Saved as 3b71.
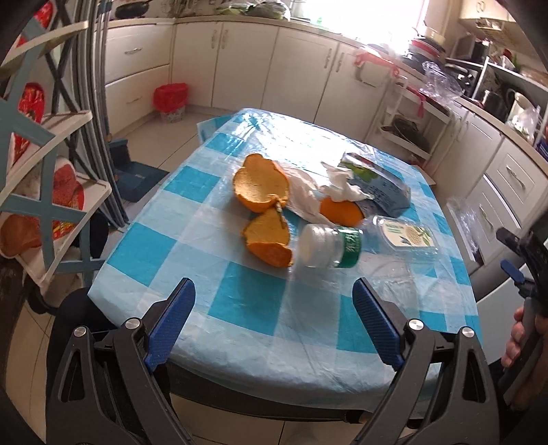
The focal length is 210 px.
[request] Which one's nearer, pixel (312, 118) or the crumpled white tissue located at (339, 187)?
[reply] the crumpled white tissue located at (339, 187)
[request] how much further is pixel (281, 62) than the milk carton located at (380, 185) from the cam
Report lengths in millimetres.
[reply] about 739 mm
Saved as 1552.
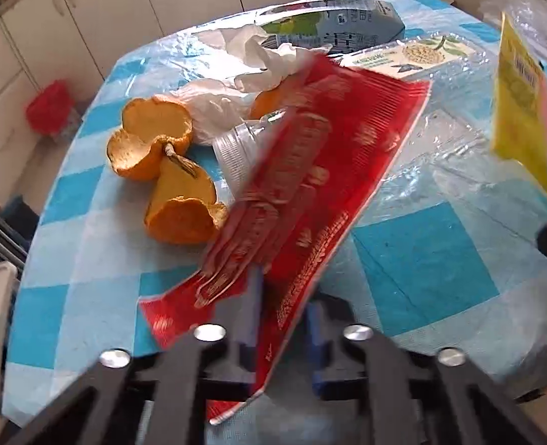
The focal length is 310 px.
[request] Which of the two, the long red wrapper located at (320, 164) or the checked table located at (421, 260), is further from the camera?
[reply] the checked table
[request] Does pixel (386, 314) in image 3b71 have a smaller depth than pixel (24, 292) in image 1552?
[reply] yes
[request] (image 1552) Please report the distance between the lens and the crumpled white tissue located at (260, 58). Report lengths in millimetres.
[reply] about 177 mm
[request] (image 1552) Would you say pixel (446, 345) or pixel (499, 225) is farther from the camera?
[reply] pixel (499, 225)
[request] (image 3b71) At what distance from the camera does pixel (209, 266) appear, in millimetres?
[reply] about 179 mm
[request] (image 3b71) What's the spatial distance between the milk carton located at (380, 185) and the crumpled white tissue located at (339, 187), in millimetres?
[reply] about 80 mm
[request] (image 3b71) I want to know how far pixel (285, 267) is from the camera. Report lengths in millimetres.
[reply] about 195 mm
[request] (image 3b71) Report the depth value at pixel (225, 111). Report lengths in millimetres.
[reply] about 1299 mm
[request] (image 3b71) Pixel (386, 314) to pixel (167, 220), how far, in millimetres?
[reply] about 204 mm
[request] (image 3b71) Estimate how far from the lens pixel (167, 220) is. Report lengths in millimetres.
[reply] about 199 mm
